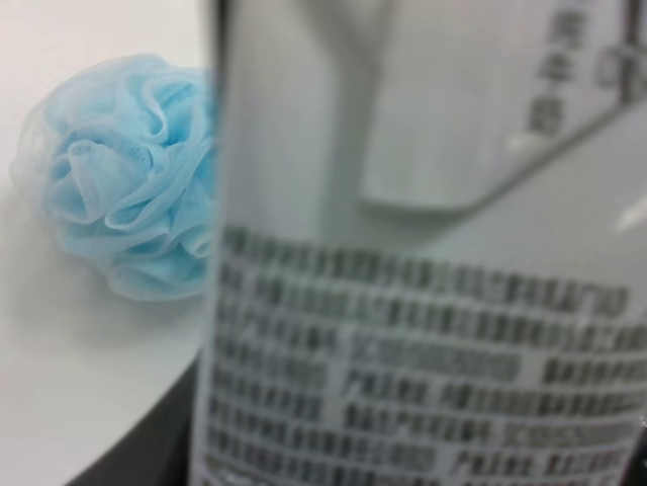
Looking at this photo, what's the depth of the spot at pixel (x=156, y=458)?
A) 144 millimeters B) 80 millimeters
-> B) 80 millimeters
